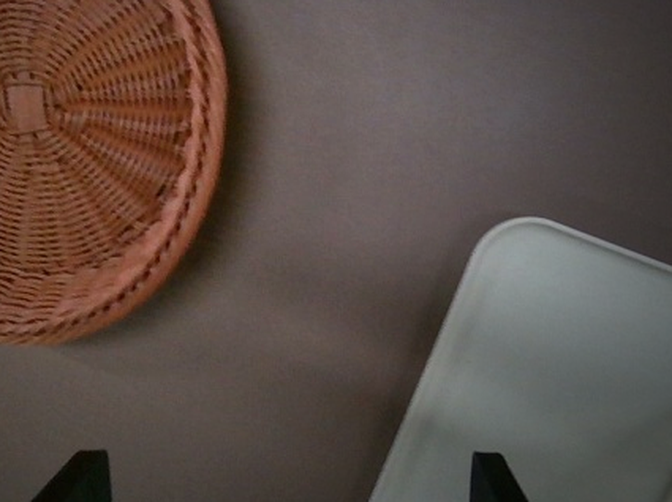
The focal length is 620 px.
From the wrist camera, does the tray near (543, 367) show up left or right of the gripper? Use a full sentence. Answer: The lateral correction needed for the tray near (543, 367) is to the right.
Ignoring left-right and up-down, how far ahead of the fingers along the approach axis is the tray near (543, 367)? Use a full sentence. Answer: Along where the gripper points, the separation between its tips and the tray near (543, 367) is 19.9 centimetres.
